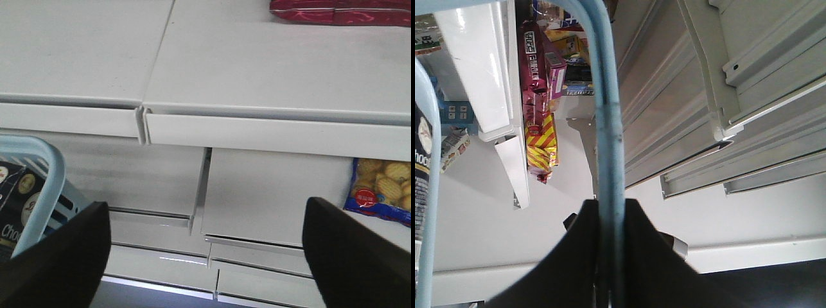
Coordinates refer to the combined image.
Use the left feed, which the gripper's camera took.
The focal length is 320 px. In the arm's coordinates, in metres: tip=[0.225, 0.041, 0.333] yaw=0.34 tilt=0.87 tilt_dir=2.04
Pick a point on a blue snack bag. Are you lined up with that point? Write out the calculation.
Blue snack bag: at (382, 188)
Spot straight below the gripper: (220, 252)
Gap right in the picture ~ 0.213 m
Gap up in the picture ~ 0.134 m
Picture right, in the arm's axes = (cos(yaw), sin(yaw)) = (cos(0.34), sin(0.34)) = (0.943, 0.333)
Picture up, in the arm's axes = (-sin(yaw), cos(yaw)) = (-0.333, 0.943)
Move = gap right * picture right + gap up * picture up = 0.213 * (0.943, 0.333) + 0.134 * (-0.333, 0.943) = (0.156, 0.197) m
New position = tip + move = (0.225, 0.041) + (0.156, 0.197) = (0.381, 0.238) m
Distance to move = sqrt(0.156**2 + 0.197**2) = 0.251 m
Lined up (within 0.02 m)? 0.251 >= 0.02, so no
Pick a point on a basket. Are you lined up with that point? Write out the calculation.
Basket: at (52, 174)
Spot straight below the gripper: (220, 252)
Gap right in the picture ~ -0.160 m
Gap up in the picture ~ 0.083 m
Picture right, in the arm's axes = (cos(yaw), sin(yaw)) = (cos(0.34), sin(0.34)) = (0.943, 0.333)
Picture up, in the arm's axes = (-sin(yaw), cos(yaw)) = (-0.333, 0.943)
Move = gap right * picture right + gap up * picture up = -0.160 * (0.943, 0.333) + 0.083 * (-0.333, 0.943) = (-0.179, 0.025) m
New position = tip + move = (0.225, 0.041) + (-0.179, 0.025) = (0.046, 0.066) m
Distance to move = sqrt((-0.179)**2 + 0.025**2) = 0.181 m
Lined up (within 0.02 m)? 0.181 >= 0.02, so no
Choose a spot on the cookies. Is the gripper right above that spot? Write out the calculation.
Cookies: at (16, 193)
Spot straight below the gripper: (220, 252)
Gap right in the picture ~ -0.194 m
Gap up in the picture ~ 0.066 m
Picture right, in the arm's axes = (cos(yaw), sin(yaw)) = (cos(0.34), sin(0.34)) = (0.943, 0.333)
Picture up, in the arm's axes = (-sin(yaw), cos(yaw)) = (-0.333, 0.943)
Move = gap right * picture right + gap up * picture up = -0.194 * (0.943, 0.333) + 0.066 * (-0.333, 0.943) = (-0.205, -0.002) m
New position = tip + move = (0.225, 0.041) + (-0.205, -0.002) = (0.020, 0.039) m
Distance to move = sqrt((-0.205)**2 + (-0.002)**2) = 0.205 m
Lined up (within 0.02 m)? 0.205 >= 0.02, so no
